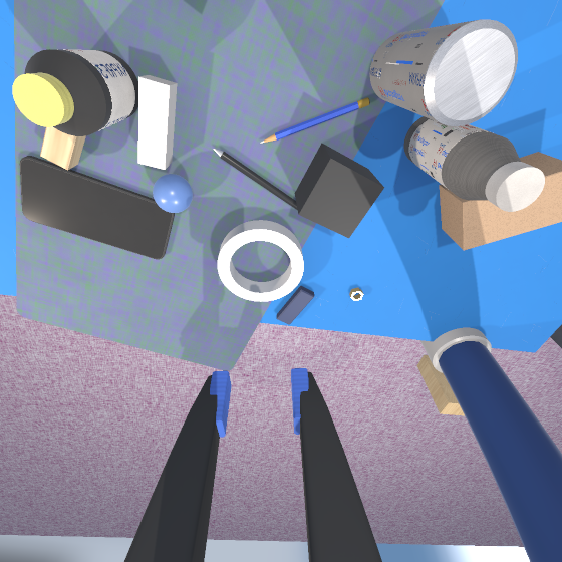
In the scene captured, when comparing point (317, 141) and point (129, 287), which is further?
point (129, 287)

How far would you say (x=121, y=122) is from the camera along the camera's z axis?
12.30 inches

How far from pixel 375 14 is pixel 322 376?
6.318ft

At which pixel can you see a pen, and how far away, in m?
(256, 178), 0.340 m

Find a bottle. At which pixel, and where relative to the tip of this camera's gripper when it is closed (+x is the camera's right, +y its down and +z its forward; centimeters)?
(474, 164), offset (14.8, -12.8, 8.6)

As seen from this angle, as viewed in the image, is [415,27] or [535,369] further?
[535,369]

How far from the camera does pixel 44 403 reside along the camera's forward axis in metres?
2.08

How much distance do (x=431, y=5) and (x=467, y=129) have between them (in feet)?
0.38

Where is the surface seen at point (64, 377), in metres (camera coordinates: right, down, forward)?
(-1.315, 0.589, 1.932)

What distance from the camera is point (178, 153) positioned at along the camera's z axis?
33.0 cm

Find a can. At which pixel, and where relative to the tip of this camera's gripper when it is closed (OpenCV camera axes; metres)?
(447,70), offset (0.104, -0.164, 0.039)

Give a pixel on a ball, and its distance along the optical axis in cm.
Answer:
[173, 193], 31.6 cm

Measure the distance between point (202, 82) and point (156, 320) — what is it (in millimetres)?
315

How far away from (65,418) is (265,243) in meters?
2.51

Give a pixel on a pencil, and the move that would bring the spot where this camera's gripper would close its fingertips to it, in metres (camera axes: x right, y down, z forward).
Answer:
(319, 119), offset (0.047, -0.201, 0.167)

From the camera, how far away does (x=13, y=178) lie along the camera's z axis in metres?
0.34

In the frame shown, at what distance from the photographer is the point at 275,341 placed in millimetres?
1803

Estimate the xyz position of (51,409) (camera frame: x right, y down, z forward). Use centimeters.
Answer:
(-152.9, 86.0, 211.8)

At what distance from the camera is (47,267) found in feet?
1.33

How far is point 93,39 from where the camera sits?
0.900 feet

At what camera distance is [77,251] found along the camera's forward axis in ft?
1.29

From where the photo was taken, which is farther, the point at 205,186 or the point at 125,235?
the point at 125,235

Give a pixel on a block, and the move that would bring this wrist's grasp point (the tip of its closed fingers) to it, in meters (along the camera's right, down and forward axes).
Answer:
[336, 192], offset (0.061, -0.127, 0.156)
